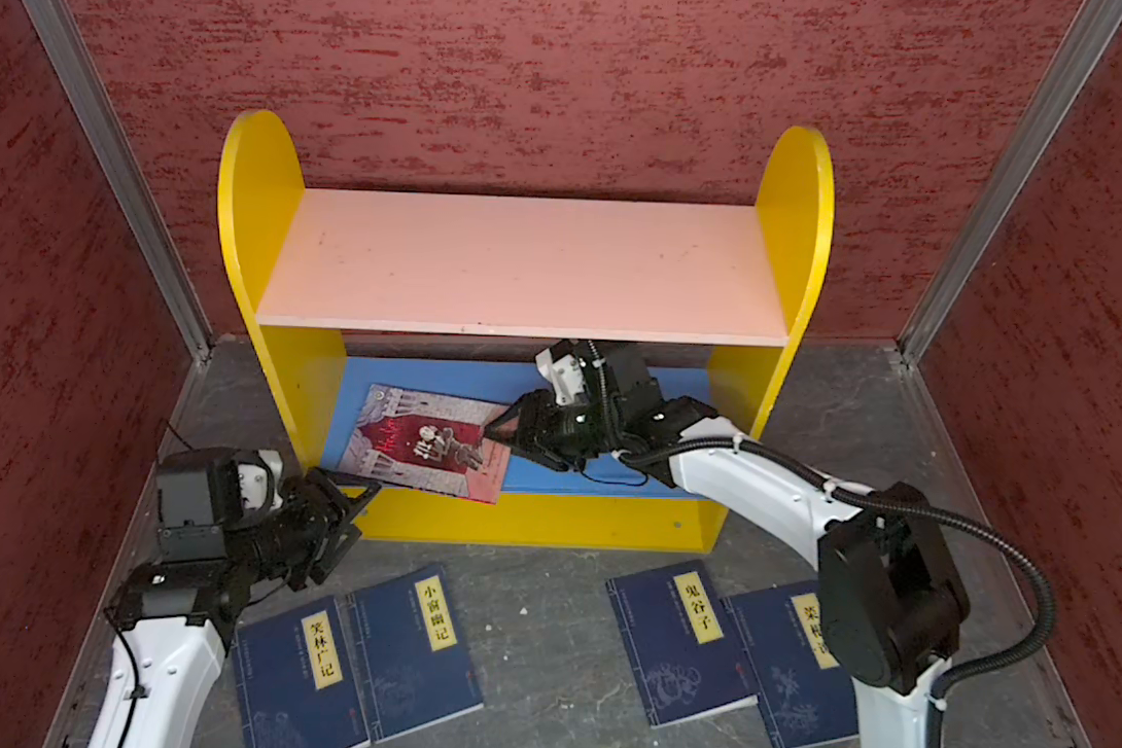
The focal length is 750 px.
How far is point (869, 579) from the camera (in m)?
0.521
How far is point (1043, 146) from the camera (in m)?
0.969
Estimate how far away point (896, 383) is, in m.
1.198
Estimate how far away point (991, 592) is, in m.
0.992
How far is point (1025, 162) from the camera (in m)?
0.996
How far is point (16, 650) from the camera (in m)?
0.824
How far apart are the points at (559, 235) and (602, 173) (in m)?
0.300
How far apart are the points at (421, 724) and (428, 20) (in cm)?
80.9
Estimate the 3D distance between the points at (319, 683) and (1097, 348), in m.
0.996
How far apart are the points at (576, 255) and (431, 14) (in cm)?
35.8
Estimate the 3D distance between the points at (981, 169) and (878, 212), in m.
0.136
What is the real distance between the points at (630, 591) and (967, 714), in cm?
40.9
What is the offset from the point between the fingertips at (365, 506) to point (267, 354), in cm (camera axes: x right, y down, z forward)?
-8.0, -15.7, -7.4
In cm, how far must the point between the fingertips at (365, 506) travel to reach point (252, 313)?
23.6
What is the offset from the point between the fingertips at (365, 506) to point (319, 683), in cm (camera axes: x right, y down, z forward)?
-6.9, 21.5, 7.2
